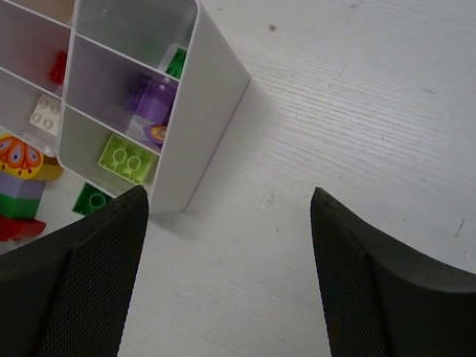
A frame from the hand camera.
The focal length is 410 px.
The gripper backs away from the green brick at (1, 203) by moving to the right.
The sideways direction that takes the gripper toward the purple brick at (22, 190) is left.
